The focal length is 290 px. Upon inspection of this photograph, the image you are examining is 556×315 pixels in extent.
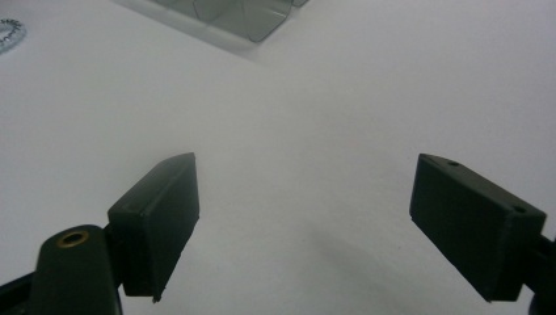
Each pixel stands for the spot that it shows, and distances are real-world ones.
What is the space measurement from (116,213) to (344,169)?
13.7cm

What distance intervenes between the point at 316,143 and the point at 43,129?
0.684 ft

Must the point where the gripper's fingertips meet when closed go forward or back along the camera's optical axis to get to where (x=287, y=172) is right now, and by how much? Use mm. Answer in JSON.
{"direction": "forward", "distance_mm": 68}

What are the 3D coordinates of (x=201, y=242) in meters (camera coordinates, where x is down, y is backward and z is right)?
(0.049, -0.163, -0.044)

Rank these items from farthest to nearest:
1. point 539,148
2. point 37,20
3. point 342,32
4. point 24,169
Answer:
point 37,20 → point 342,32 → point 24,169 → point 539,148

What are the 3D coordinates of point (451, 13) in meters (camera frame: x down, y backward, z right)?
(-0.123, -0.243, 0.150)

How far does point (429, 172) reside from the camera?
0.088 m

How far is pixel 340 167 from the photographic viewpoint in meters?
0.179

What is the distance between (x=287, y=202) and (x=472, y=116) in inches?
5.39

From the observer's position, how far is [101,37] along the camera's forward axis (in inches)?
10.71

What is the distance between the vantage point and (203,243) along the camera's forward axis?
16.2cm

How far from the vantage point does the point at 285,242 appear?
0.159 m

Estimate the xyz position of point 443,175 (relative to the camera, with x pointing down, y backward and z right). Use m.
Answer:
(0.005, -0.082, 0.048)

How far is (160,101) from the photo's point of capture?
22.1 centimetres

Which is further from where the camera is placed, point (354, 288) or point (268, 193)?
point (268, 193)

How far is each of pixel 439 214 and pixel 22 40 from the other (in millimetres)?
384

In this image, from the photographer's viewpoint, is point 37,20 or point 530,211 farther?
point 37,20

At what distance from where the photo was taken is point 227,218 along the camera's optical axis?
0.168 metres

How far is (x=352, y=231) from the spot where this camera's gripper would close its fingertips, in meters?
0.066

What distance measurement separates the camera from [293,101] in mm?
208

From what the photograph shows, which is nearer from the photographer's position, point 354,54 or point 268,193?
point 268,193

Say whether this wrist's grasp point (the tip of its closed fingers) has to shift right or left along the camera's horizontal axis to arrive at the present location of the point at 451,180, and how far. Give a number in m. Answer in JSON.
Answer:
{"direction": "right", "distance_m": 0.040}

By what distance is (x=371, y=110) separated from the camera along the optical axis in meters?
0.198

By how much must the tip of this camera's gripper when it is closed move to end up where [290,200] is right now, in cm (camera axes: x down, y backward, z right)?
(1.9, -5.9, -0.1)

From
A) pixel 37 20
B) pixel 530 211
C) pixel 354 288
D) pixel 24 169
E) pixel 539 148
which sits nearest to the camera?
pixel 530 211

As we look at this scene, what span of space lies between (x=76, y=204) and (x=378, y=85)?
22.1cm

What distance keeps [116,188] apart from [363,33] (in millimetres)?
224
